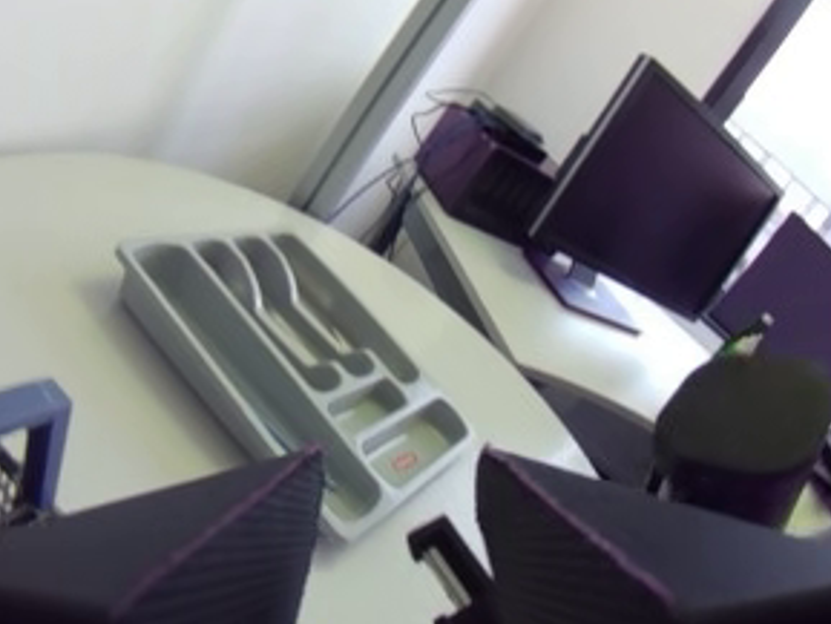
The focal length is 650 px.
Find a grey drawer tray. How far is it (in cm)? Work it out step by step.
Position in the image: (363, 412)
Edge pixels: (180, 240), (408, 494)
Size in pixels = √((408 - 180)² + (494 - 240)²) = 341 px
Actual size ≈ 35.4 cm
Depth = focal length · actual size / size in pixels = 650 · 35.4 / 341 = 67.5 cm
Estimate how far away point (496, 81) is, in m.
2.217
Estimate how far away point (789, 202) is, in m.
2.043
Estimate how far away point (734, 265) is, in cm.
157.8
